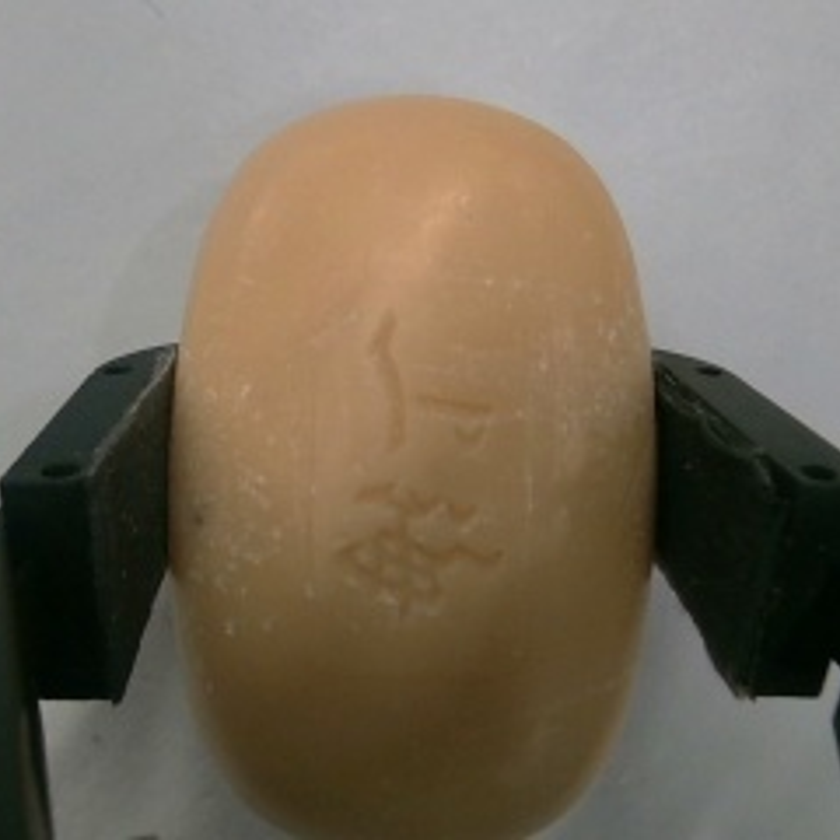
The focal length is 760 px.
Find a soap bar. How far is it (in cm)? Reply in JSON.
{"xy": [414, 446], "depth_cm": 7.5}
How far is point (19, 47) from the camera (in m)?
0.118
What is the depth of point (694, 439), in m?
0.084
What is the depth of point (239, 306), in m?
0.081
